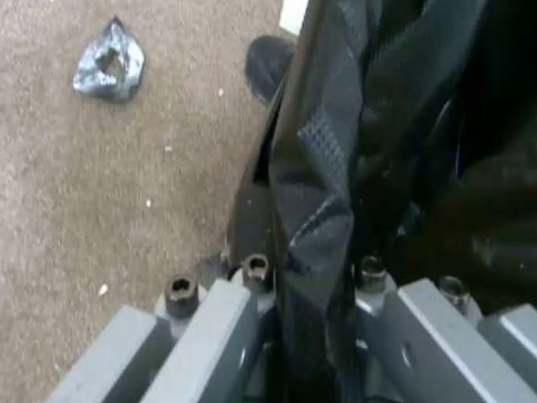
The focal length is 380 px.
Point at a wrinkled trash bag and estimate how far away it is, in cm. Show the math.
Pixel: (112, 62)
Opposite edges: (86, 50), (142, 70)
Apparent size = √((142 - 86)² + (70 - 50)²) = 59 px
Physical size ≈ 5.1 cm
Distance from the camera = focal length · physical size / apparent size = 380 · 5.1 / 59 = 32.8 cm
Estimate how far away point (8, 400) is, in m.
0.293
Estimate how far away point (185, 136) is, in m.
0.361
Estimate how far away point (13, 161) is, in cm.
31.9
